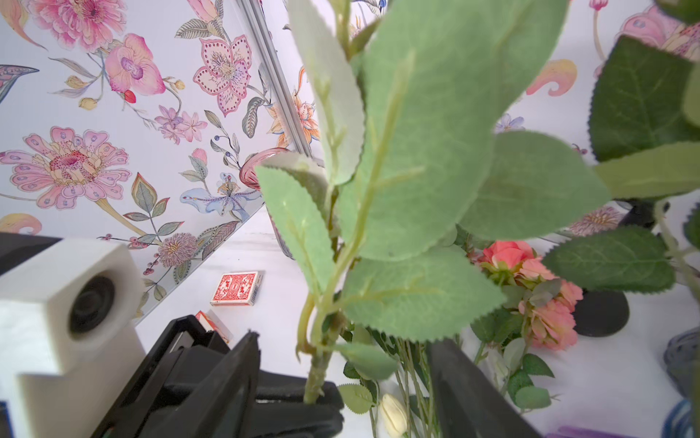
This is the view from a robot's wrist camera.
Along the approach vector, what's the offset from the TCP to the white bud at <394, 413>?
roughly 0.109 m
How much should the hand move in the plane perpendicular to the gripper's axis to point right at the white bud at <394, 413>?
0.066 m to the right; 0.268 m down
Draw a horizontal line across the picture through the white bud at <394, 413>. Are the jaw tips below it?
no
